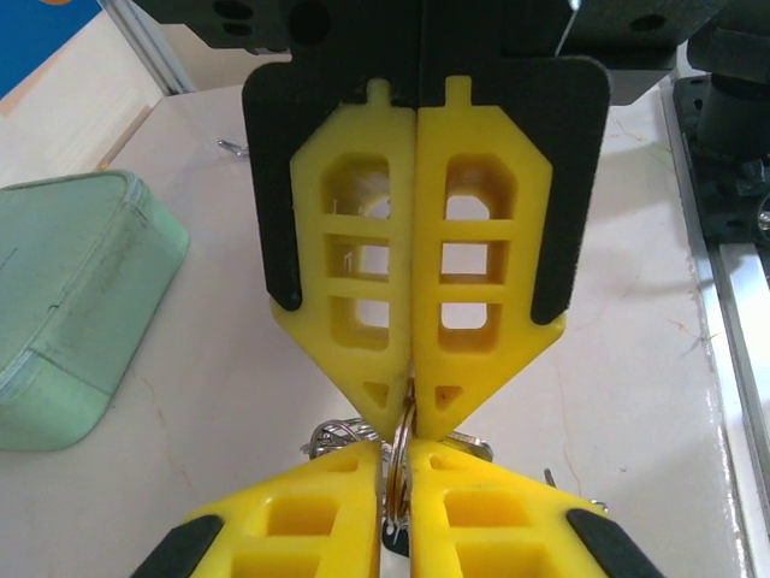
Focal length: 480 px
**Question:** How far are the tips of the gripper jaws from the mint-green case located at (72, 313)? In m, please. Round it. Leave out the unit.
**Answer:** 0.38

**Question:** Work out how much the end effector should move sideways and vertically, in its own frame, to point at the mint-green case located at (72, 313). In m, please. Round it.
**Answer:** 0.25 left, 0.11 down

